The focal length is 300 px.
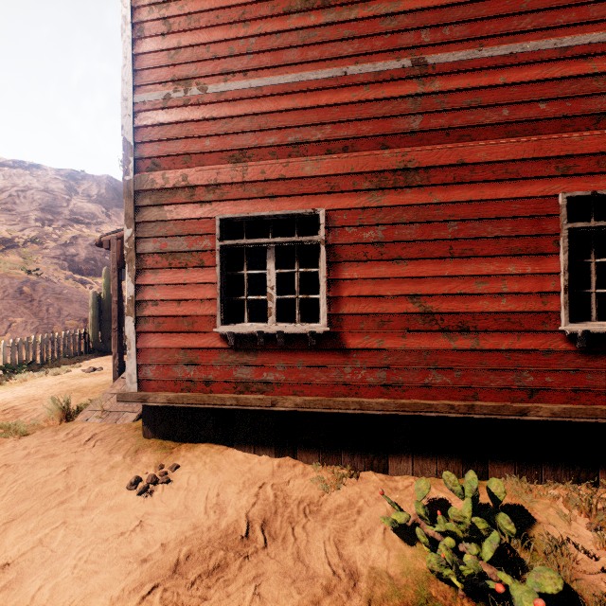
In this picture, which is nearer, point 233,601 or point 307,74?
point 233,601

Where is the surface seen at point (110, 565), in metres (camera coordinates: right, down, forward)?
(-1.60, 2.18, 2.51)

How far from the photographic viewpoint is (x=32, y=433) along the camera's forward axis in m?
4.49

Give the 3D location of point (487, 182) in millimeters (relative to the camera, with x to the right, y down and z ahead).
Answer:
(2108, -1382, 3469)

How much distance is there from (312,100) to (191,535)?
490 cm

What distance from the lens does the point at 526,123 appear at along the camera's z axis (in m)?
3.41

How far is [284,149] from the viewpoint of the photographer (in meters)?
3.83

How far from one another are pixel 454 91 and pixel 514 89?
65 cm

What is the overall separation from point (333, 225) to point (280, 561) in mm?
3368

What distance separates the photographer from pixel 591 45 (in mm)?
3297

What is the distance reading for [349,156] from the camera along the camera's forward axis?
369 cm

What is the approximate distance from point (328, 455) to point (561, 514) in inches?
92.9

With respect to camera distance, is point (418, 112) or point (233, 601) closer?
point (233, 601)

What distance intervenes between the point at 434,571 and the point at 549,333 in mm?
2667

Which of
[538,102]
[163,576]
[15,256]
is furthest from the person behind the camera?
[15,256]

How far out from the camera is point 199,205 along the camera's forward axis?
13.1 ft

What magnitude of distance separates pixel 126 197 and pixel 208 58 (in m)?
2.13

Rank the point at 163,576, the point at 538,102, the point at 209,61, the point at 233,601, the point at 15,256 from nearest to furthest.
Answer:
1. the point at 233,601
2. the point at 163,576
3. the point at 538,102
4. the point at 209,61
5. the point at 15,256

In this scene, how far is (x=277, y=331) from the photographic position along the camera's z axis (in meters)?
3.76

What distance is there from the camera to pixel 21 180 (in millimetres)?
33969

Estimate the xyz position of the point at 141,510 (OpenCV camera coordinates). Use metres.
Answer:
(-1.65, 2.13, 3.10)

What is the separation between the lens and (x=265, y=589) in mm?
2285

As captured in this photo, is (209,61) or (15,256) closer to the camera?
(209,61)
